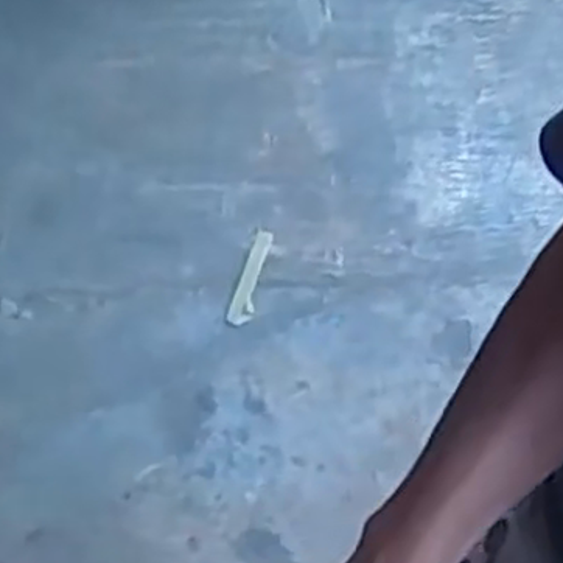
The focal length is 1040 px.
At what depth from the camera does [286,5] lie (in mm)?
1626

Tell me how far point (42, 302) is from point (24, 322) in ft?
0.130

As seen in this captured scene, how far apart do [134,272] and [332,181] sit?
1.070 ft

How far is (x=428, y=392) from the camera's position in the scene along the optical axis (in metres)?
1.434

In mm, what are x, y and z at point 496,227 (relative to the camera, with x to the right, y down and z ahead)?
(314, -78, 1530)

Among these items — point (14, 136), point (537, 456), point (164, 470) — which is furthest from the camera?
point (14, 136)

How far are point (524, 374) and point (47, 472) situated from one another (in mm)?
1062

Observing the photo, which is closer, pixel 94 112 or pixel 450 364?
pixel 450 364

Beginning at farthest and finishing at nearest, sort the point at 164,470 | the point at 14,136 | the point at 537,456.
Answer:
1. the point at 14,136
2. the point at 164,470
3. the point at 537,456

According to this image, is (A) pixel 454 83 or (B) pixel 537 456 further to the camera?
(A) pixel 454 83

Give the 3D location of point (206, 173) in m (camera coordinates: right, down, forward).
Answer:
(-0.114, -0.163, 1.569)

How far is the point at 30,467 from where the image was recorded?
143.9cm

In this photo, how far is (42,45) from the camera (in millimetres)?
1640

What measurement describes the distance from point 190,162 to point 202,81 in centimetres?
13.1

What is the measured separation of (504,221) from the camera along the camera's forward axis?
1.535 metres

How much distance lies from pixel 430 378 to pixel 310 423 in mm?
177

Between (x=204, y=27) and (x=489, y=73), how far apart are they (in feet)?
1.461

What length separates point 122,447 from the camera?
145.2 cm

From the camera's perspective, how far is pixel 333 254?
152.1cm

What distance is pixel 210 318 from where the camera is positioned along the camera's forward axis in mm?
1500

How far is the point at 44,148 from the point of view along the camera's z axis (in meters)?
1.578

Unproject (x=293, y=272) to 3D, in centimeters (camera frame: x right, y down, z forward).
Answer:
(1.7, -1.2, 151.8)

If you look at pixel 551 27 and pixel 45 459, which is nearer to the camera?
pixel 45 459
